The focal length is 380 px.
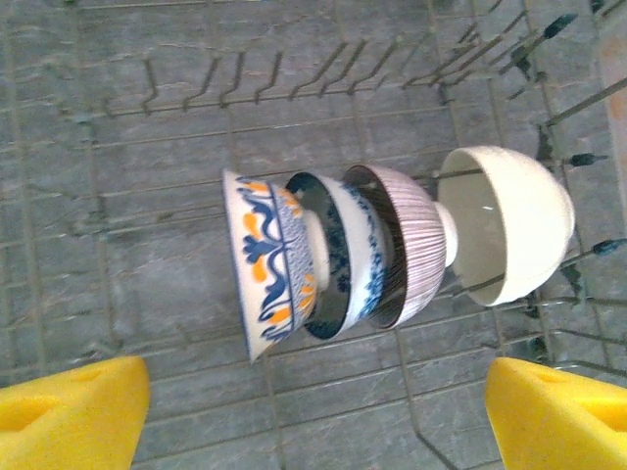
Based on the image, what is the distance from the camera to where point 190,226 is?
33.2cm

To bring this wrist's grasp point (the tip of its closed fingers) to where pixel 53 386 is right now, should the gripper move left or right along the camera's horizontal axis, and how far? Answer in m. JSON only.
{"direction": "left", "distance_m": 0.052}

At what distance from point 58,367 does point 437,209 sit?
31.4 centimetres

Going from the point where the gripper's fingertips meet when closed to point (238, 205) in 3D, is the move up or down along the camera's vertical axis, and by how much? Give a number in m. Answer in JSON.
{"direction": "up", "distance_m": 0.049}

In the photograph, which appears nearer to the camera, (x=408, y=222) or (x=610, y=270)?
(x=408, y=222)

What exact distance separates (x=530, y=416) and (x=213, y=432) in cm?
29.8

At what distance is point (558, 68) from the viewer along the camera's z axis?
415 mm

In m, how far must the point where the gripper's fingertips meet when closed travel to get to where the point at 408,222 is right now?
0.138

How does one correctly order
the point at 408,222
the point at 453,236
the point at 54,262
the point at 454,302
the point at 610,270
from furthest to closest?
the point at 610,270 → the point at 454,302 → the point at 54,262 → the point at 453,236 → the point at 408,222

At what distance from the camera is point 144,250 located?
1.062 feet

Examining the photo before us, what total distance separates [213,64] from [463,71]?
0.253 meters

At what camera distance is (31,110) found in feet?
1.067

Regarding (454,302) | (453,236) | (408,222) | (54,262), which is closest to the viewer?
(408,222)

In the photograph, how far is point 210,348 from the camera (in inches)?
12.65

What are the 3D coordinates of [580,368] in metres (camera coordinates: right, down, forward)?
(0.256, 0.133, 0.368)

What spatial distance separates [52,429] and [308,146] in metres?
0.319

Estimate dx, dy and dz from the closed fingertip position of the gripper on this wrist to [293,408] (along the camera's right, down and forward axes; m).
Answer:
(-0.021, 0.116, 0.231)

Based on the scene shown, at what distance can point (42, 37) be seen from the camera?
33.5 centimetres

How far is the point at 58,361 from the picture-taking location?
30.3 centimetres

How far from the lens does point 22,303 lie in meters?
0.304

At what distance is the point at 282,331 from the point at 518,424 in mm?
151

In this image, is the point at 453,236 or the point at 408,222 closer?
the point at 408,222

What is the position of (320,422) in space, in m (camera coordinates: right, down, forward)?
(0.003, 0.164, 0.326)

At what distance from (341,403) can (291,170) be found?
0.693 ft

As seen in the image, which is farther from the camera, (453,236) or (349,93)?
(349,93)

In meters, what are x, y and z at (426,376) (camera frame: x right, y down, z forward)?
(0.099, 0.131, 0.346)

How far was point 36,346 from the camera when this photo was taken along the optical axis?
0.990ft
